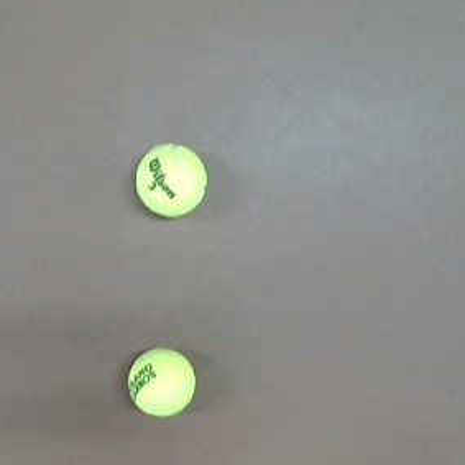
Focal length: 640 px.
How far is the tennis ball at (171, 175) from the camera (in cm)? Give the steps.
True size: about 6.6 cm
Edges: (171, 145), (171, 217)
Size in pixels = 217 - 145 = 72 px
Depth = focal length * true size / size in pixels = 640 * 6.6 / 72 = 58.7 cm
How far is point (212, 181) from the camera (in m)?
0.640
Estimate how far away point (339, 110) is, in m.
0.625
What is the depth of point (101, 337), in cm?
67.2
